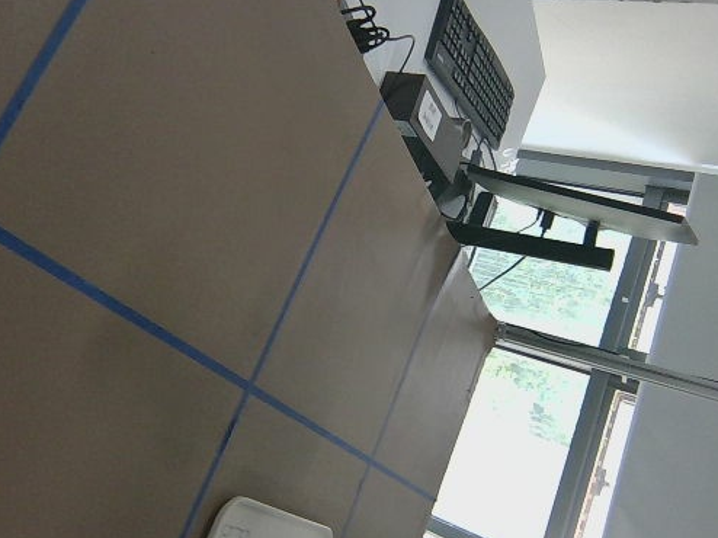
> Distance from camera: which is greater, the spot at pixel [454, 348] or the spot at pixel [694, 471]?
spot at pixel [694, 471]
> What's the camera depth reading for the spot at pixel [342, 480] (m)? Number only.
1.00
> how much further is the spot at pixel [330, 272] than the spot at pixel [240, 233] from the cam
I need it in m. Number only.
0.17
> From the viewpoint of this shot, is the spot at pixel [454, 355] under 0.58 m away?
No.
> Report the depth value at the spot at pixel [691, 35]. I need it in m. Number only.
2.18
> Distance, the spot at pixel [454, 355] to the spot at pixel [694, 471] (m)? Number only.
1.60
